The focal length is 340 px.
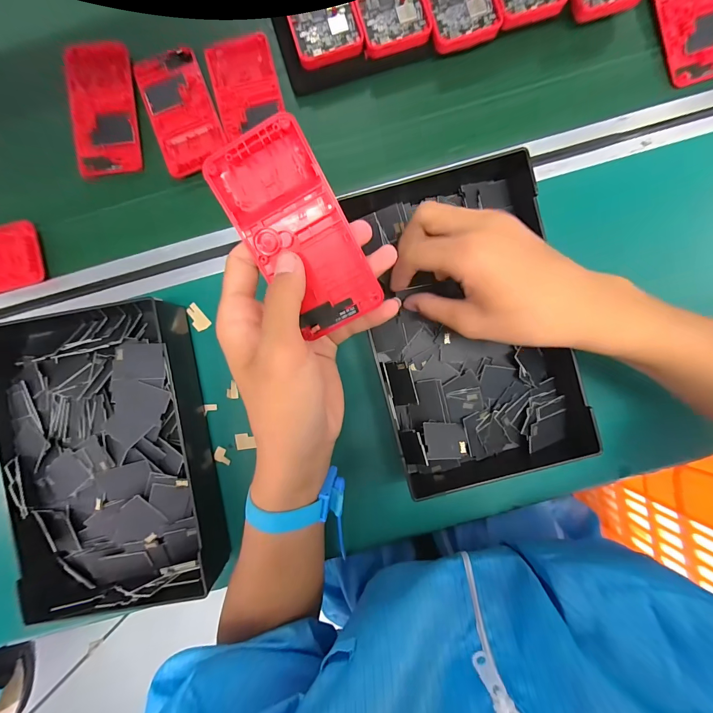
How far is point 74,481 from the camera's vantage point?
0.953ft

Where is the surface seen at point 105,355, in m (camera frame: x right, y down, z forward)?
(-0.224, -0.001, 0.306)

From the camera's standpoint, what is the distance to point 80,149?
0.340 metres

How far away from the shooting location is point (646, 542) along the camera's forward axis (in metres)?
0.507

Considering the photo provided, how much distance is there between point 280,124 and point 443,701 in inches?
13.69

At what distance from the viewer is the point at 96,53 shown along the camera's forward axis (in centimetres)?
32.4

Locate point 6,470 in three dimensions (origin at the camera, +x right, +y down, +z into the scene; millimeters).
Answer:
(-292, 95, 288)

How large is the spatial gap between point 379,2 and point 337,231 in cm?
27.6

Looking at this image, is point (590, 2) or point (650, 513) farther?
point (650, 513)

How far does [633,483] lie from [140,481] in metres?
0.640

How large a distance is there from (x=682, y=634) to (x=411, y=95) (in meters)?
0.451

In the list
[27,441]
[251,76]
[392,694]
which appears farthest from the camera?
[251,76]

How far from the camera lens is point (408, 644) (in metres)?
0.220

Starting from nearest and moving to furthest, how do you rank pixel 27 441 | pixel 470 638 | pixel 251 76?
pixel 470 638, pixel 27 441, pixel 251 76

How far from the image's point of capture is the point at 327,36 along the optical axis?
319mm

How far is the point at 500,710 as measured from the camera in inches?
6.78

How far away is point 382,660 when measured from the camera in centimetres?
20.7

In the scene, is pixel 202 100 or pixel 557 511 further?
pixel 557 511

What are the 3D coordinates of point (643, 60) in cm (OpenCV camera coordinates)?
(27.7, -28.6, 33.2)

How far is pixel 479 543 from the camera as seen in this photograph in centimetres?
36.8

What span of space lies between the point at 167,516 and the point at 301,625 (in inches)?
5.57

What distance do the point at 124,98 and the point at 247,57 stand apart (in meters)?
0.125
